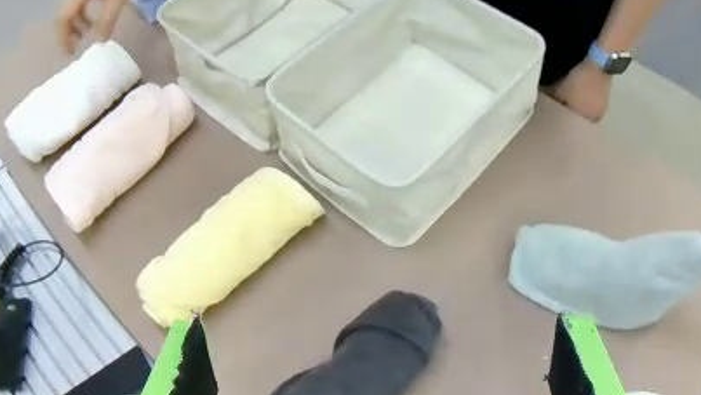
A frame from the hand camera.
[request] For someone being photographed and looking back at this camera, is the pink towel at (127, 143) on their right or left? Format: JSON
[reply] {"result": "right"}
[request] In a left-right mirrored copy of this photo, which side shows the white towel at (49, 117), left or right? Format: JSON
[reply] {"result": "right"}
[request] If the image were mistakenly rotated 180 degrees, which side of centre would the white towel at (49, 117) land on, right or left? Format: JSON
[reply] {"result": "right"}
